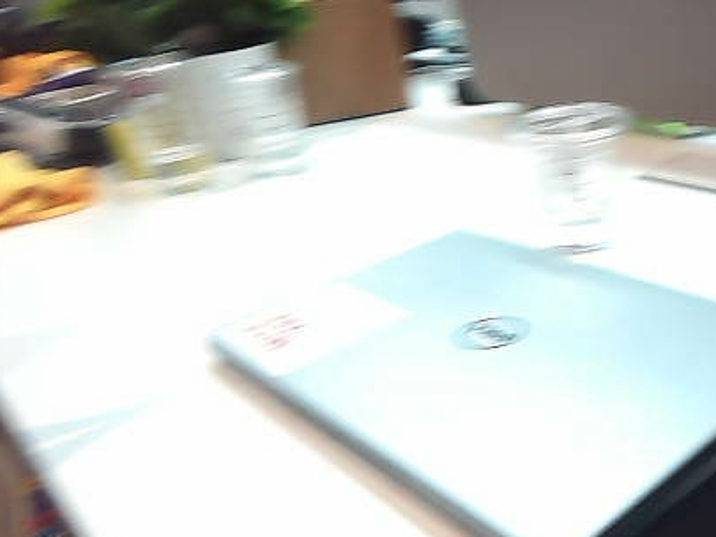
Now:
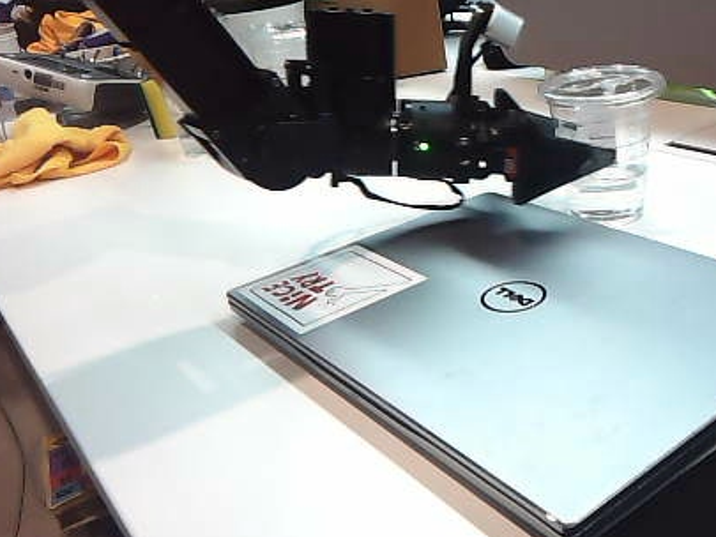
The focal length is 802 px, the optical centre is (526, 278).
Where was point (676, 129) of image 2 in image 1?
[643, 163]
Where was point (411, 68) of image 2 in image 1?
[374, 106]
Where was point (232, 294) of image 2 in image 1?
[213, 335]
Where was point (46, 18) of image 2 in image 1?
[12, 60]
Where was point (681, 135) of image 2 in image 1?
[648, 168]
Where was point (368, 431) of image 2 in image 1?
[352, 473]
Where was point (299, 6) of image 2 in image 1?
[266, 47]
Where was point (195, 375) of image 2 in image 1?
[175, 420]
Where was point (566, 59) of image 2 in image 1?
[537, 98]
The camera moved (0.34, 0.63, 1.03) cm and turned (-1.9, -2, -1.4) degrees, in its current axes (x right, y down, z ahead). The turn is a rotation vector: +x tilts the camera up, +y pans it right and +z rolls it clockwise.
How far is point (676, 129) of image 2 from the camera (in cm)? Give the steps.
In image 1: (643, 163)
Lens distortion: small
Corrected for the turn = (643, 163) rotated by (1.9, 2, 1.4) degrees = (676, 138)
Parallax in y = 138 - 129 = 9 px, too small to triangulate
Depth ~ 82.4 cm
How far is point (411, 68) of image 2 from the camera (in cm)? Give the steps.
In image 1: (374, 106)
Lens distortion: small
Corrected for the turn = (374, 106) rotated by (1.9, 2, 1.4) degrees = (406, 76)
Parallax in y = 76 - 68 = 8 px, too small to triangulate
Depth ~ 118.4 cm
